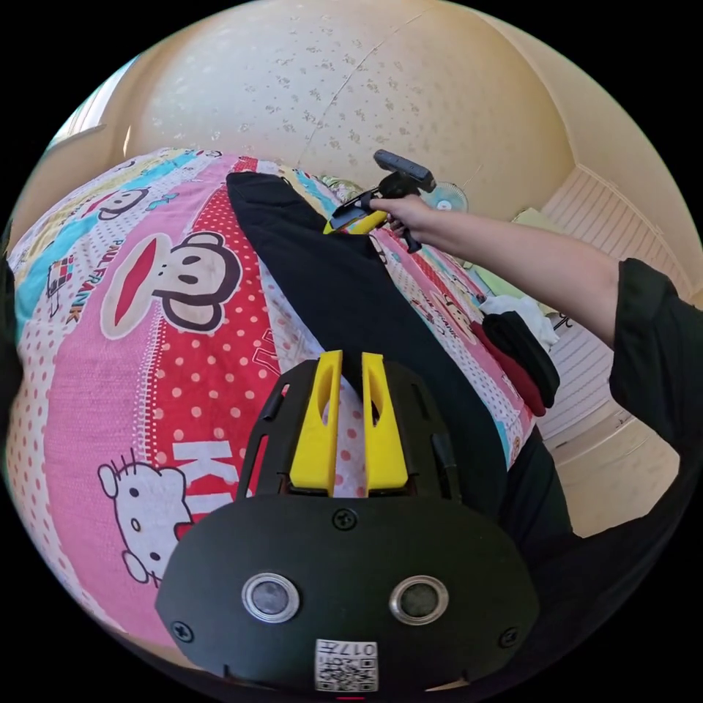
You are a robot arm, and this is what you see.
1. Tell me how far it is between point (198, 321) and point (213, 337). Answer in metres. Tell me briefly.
0.026 m
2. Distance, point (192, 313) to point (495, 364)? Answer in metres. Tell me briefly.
They're about 0.645 m apart.
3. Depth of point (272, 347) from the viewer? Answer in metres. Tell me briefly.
Estimated at 0.185 m.
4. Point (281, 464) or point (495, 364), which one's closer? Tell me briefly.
It looks like point (281, 464) is nearer.
